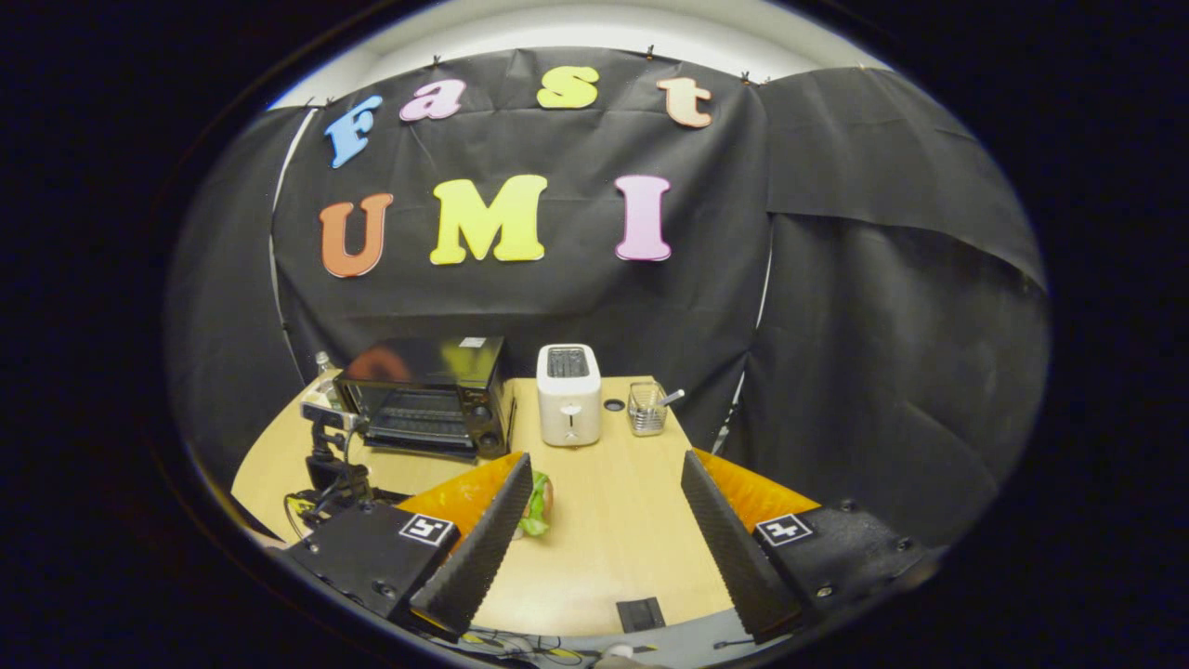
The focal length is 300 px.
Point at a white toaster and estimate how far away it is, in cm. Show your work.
Location: (568, 377)
Edges: (538, 395), (600, 394)
Span in the image = √((600 − 538)² + (395 − 394)²) = 62 px
Real span ≈ 11.2 cm
Depth = focal length × real span ÷ span in the image = 300 × 11.2 ÷ 62 = 54.2 cm
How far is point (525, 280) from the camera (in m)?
0.817
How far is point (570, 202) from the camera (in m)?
0.750
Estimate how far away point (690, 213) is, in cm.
78.2
